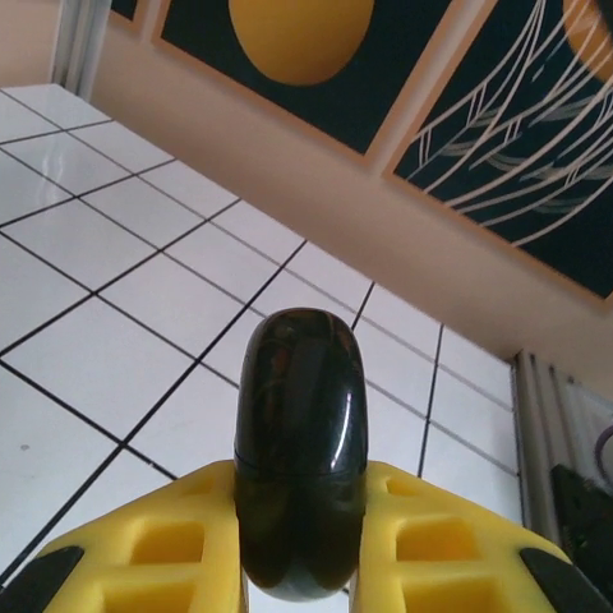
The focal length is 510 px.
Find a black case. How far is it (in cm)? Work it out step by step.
Location: (300, 473)
Edges: (234, 454), (367, 454)
Apparent size = 367 - 234 = 133 px
Physical size ≈ 1.9 cm
Depth = focal length * physical size / apparent size = 510 * 1.9 / 133 = 7.3 cm
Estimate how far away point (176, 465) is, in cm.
32.0
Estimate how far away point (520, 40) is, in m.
0.537
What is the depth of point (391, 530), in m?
0.067
